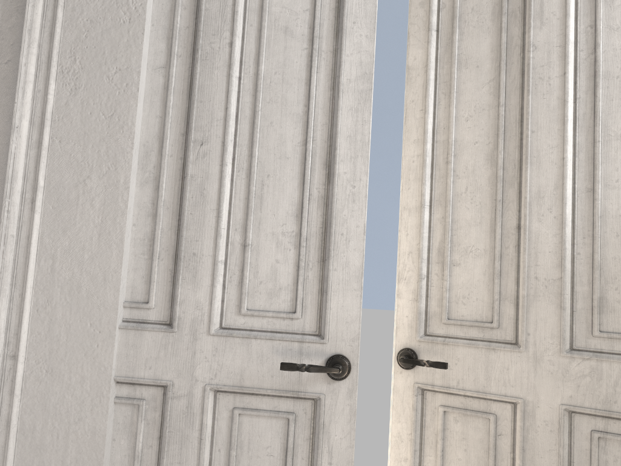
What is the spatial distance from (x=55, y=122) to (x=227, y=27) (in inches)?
26.4

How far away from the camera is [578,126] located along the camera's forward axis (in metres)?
1.83

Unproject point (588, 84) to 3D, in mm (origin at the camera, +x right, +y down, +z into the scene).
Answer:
(945, -522, 1828)

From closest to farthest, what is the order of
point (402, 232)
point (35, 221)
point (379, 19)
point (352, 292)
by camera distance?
point (352, 292)
point (35, 221)
point (402, 232)
point (379, 19)

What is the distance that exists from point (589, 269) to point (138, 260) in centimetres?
149

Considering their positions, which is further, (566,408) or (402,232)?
(402,232)

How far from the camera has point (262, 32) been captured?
1.82m

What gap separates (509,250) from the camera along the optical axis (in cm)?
189

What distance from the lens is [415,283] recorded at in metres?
2.03

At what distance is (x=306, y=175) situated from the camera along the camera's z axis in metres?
1.76

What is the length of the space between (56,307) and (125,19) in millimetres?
1009

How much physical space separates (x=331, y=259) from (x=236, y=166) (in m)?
0.45

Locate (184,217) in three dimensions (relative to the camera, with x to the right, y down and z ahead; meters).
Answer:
(-0.41, -0.07, 1.77)

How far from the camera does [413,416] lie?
1.97 meters

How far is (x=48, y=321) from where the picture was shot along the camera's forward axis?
177 cm

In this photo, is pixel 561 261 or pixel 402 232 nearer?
pixel 561 261

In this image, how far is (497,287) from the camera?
189 centimetres

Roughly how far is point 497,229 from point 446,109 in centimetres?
51

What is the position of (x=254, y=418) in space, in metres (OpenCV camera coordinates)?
(-0.18, 0.57, 1.70)

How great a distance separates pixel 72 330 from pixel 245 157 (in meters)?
0.80

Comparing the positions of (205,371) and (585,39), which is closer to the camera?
(205,371)

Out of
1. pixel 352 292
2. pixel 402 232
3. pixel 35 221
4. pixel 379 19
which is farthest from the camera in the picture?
pixel 379 19

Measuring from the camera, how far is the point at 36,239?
5.91ft
